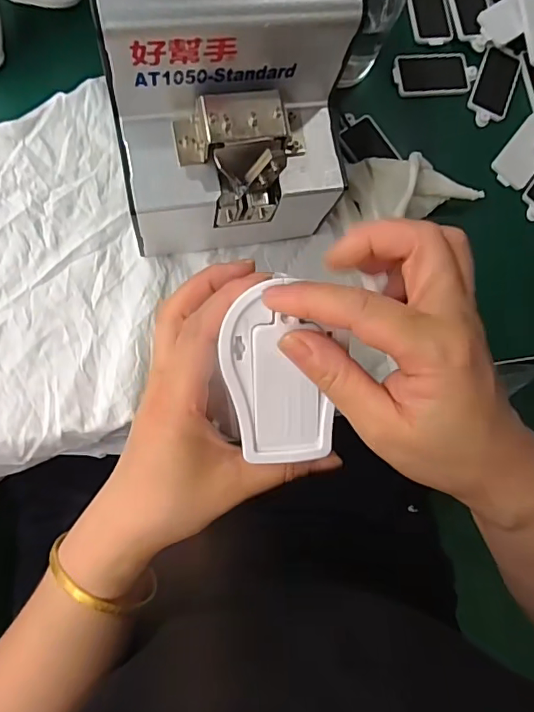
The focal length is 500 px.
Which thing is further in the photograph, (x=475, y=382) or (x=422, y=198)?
(x=422, y=198)

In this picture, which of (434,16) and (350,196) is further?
(434,16)

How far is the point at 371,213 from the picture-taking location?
1.155 feet

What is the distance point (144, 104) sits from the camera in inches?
10.78

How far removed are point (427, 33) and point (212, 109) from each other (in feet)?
0.824

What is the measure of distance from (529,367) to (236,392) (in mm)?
652

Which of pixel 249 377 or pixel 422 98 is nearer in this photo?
pixel 249 377

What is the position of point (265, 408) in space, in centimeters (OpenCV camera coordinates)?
(-0.1, 2.6, 24.6)

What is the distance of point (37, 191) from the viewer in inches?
13.50

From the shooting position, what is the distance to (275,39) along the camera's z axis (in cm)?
24.7

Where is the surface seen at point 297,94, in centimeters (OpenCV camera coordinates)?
(1.8, -15.2, 29.4)

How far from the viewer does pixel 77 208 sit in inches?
13.62

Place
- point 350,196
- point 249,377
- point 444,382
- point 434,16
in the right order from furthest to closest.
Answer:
point 434,16, point 350,196, point 249,377, point 444,382

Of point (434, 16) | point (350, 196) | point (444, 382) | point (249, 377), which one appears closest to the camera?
point (444, 382)

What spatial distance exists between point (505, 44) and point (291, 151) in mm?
252

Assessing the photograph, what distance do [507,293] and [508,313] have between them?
0.053 feet

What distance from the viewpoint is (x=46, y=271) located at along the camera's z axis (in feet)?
1.115

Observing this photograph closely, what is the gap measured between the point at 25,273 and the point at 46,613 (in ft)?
0.694

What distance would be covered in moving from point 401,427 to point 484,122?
0.315 m

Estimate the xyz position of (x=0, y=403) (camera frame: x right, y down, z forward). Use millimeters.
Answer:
(-173, 31, 324)

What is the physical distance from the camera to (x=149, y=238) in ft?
1.131

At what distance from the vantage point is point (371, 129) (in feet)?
1.289

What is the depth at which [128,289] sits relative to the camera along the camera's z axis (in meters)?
0.347
